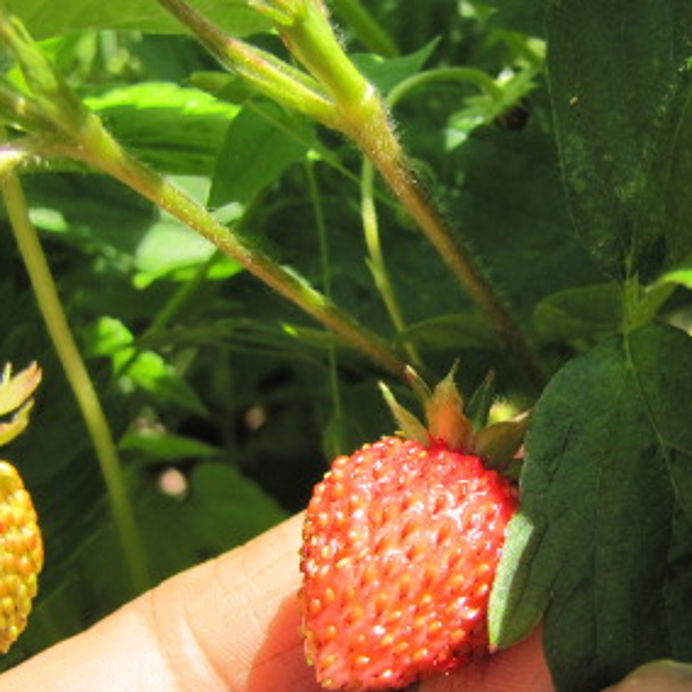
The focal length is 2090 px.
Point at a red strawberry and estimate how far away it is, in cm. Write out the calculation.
Location: (408, 549)
Opposite edges: (349, 690), (459, 395)
Span in the image = √((459 − 349)² + (690 − 395)²) = 315 px
Real span ≈ 2.5 cm
Depth = focal length × real span ÷ span in the image = 2090 × 2.5 ÷ 315 = 16.6 cm
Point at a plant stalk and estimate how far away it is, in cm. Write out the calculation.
Location: (230, 244)
Opposite edges: (84, 137), (403, 369)
Span in the image = √((403 − 84)² + (369 − 137)²) = 394 px
Real span ≈ 3.1 cm
Depth = focal length × real span ÷ span in the image = 2090 × 3.1 ÷ 394 = 16.4 cm
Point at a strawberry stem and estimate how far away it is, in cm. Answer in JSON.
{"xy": [76, 374], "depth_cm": 18.8}
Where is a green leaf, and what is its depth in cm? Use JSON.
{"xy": [685, 537], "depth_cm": 15.7}
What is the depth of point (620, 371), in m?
0.16
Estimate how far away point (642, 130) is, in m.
0.16
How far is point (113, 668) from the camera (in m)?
0.20
